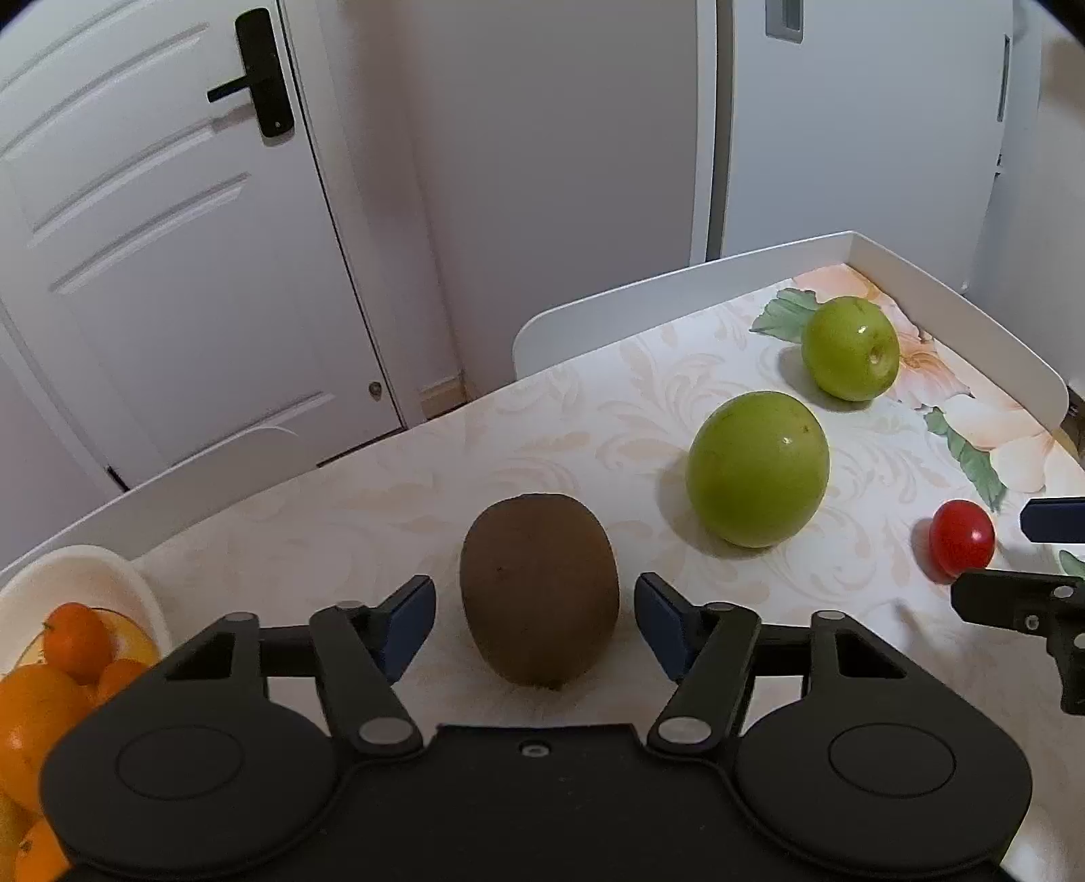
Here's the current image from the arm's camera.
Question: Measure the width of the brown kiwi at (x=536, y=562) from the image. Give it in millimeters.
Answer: 47 mm.

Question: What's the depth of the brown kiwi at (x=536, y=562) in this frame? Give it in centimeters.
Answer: 14.6 cm.

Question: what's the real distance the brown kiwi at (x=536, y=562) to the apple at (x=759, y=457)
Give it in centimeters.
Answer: 7.7 cm.

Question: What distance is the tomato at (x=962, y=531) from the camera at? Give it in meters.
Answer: 0.143 m.

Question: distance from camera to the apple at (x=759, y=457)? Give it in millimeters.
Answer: 149 mm.

